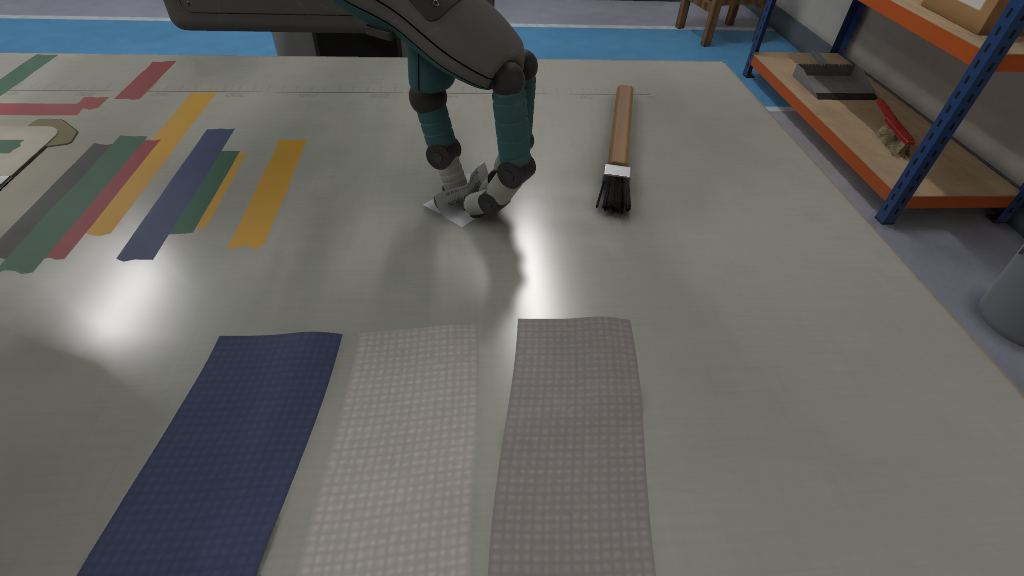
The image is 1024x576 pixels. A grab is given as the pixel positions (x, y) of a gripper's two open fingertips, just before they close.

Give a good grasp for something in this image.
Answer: [[591, 141], [645, 148]]

